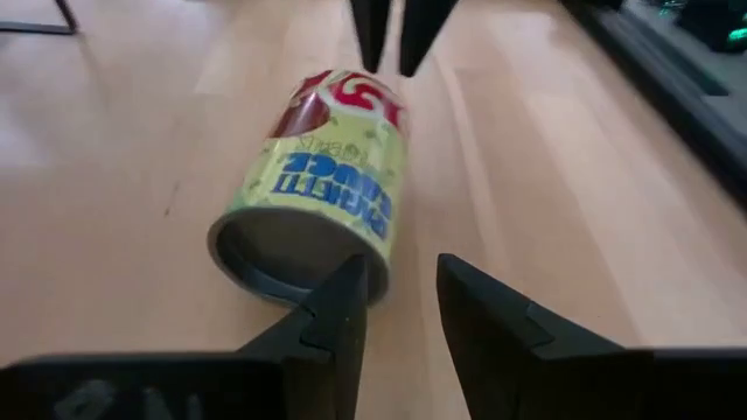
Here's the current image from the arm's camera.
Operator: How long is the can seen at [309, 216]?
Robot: 0.099 meters
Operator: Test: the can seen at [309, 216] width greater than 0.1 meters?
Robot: no
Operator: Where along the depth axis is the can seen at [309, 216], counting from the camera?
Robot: 0.116 meters
